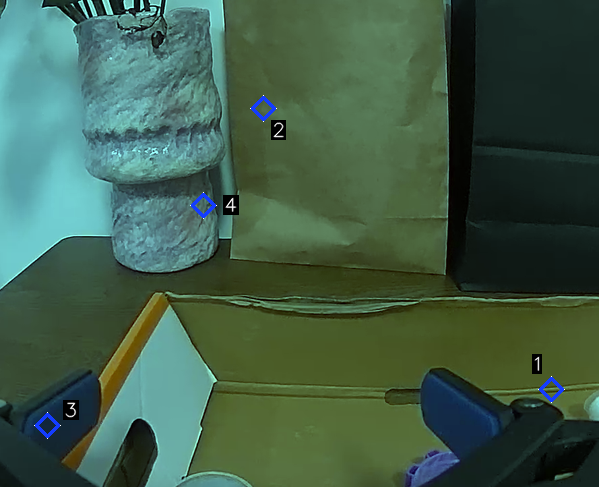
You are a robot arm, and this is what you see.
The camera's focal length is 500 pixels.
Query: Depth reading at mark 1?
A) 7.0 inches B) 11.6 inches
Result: B
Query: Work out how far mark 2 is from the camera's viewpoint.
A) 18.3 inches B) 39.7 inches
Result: A
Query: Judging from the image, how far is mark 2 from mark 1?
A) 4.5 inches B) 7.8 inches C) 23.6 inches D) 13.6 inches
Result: D
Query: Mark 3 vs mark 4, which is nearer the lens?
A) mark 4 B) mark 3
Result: B
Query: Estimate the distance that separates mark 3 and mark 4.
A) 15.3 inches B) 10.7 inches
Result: A
